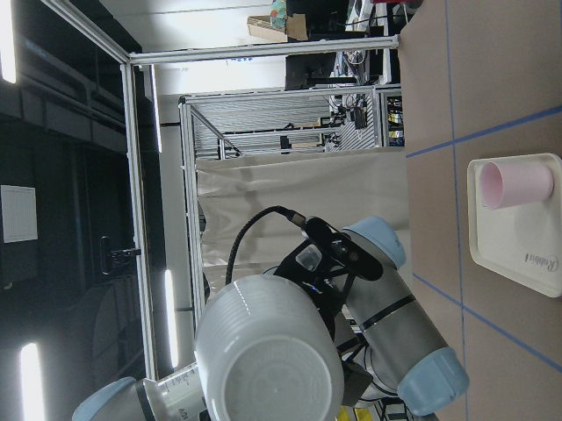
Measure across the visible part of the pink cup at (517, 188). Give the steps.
Real size ≈ 6.2 cm
Edges: (513, 162), (520, 203)
Apparent size = √((520 - 513)² + (203 - 162)²) = 42 px
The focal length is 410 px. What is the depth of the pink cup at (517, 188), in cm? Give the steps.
Distance from the camera = focal length × real size / apparent size = 410 × 6.2 / 42 = 60.5 cm
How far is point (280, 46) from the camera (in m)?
1.35
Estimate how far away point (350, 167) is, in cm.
193.4
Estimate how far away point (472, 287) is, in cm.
92.2
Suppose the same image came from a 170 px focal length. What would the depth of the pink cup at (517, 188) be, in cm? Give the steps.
Distance from the camera = focal length × real size / apparent size = 170 × 6.2 / 42 = 25.1 cm
